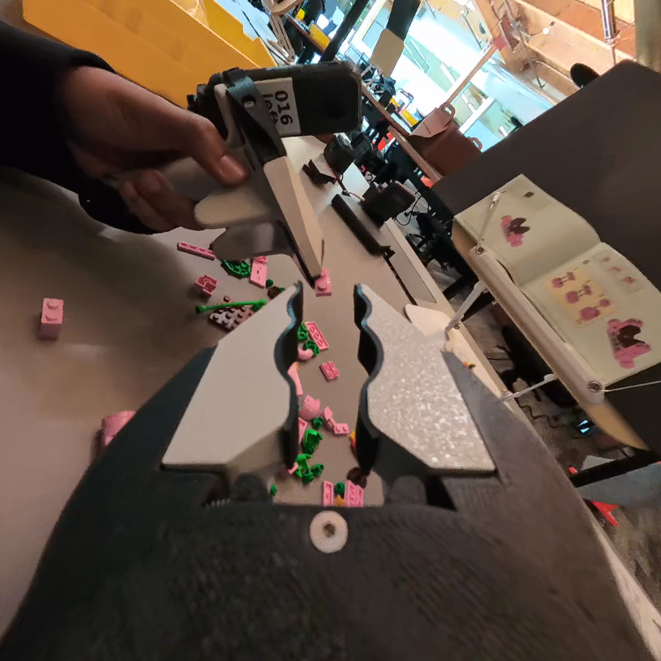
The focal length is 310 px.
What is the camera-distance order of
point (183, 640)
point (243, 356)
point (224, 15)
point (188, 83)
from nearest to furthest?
point (183, 640), point (243, 356), point (188, 83), point (224, 15)

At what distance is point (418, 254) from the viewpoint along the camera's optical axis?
280.4cm

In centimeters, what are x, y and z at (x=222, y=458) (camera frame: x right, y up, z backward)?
(-2.2, -2.6, -6.6)

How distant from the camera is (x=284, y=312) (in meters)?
0.110

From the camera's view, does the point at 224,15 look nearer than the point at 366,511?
No

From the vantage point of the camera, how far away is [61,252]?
200mm

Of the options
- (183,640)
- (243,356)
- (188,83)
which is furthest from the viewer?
(188,83)

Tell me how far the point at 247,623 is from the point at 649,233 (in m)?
0.487

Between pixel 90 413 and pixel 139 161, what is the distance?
0.152 meters

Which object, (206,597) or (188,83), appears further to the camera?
(188,83)

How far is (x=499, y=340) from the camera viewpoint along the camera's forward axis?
11.323 feet

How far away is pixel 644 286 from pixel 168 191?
1.484 feet

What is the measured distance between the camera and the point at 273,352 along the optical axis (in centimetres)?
9.3

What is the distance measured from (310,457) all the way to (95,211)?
217mm

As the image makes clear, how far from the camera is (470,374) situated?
8.6 centimetres

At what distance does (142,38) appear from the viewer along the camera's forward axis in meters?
0.341

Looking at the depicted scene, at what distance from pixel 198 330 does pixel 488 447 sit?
8.30 inches

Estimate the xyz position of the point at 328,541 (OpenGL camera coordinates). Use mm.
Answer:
(0, -35, -55)

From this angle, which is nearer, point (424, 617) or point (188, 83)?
point (424, 617)

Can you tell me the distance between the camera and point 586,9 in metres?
4.043

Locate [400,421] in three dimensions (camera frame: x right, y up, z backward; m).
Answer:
(0.016, -0.021, -0.074)

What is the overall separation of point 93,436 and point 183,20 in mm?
441

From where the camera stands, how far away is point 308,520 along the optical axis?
0.174ft
